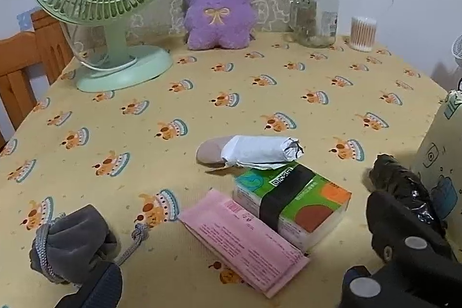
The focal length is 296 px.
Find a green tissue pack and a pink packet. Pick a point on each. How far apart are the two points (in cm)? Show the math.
Green tissue pack: at (292, 205), depth ≈ 19.7 cm
Pink packet: at (244, 248), depth ≈ 19.1 cm
Difference across the image ≈ 4.3 cm
Depth difference = 19.7 − 19.1 = 0.6 cm
Total distance = √(difference across the image² + depth difference²) = √(4.3² + 0.6²) = 4.3 cm
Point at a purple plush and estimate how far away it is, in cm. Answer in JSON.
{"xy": [218, 1], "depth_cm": 46.3}
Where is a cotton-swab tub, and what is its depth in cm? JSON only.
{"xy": [364, 32], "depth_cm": 51.0}
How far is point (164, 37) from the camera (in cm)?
57.8
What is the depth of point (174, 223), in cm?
22.0
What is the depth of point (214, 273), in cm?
18.8
